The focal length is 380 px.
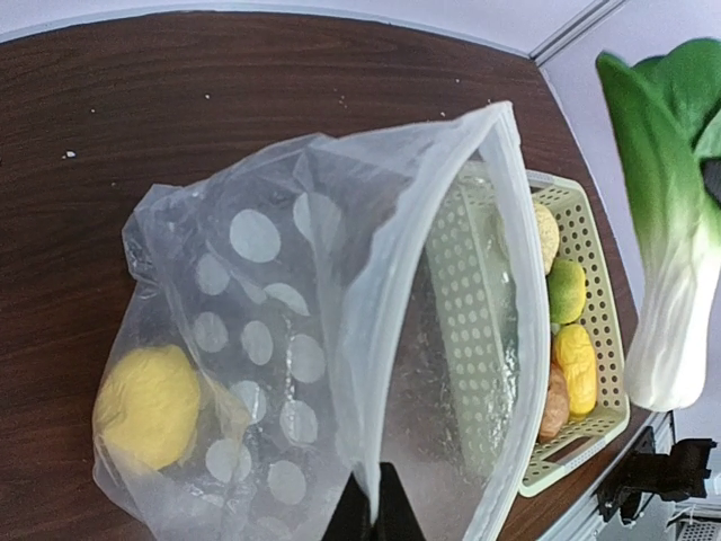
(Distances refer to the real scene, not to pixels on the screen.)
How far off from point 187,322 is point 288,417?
9.8cm

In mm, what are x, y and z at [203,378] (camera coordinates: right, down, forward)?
(-111, 64, 229)

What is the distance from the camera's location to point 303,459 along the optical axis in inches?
8.00

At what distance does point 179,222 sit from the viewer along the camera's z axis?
26.0cm

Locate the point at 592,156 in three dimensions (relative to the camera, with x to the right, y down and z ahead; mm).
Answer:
(418, -237, 604)

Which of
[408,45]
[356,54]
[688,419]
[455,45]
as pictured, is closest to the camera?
[356,54]

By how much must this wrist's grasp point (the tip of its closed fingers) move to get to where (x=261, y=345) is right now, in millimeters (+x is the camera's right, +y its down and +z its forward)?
(-68, -14, 133)

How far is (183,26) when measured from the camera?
12.24 inches

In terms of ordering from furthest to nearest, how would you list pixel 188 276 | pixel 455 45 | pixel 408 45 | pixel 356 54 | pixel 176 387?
pixel 455 45, pixel 408 45, pixel 356 54, pixel 188 276, pixel 176 387

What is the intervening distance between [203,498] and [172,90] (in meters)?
0.343

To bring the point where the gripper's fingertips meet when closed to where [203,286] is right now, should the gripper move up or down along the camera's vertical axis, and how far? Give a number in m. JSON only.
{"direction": "up", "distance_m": 0.049}

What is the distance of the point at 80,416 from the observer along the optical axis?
0.685 feet

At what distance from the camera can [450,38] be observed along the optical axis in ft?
1.642

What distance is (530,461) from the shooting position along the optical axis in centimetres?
30.9

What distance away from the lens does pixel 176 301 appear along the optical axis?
245mm

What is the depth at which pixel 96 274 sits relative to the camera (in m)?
0.237

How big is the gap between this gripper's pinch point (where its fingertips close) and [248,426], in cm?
15.8

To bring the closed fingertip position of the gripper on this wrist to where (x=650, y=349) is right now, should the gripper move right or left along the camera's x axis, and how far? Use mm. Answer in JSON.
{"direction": "right", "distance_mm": 170}

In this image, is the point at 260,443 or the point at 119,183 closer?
the point at 260,443

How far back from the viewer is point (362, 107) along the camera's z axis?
0.384 m

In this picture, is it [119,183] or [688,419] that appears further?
[688,419]

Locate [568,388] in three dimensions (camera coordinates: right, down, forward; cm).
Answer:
(21.7, 11.7, 36.6)

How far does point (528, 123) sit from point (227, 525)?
0.631 meters

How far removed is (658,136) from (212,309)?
298 mm

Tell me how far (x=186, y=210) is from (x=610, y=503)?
2.104 ft

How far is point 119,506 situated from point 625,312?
0.717 meters
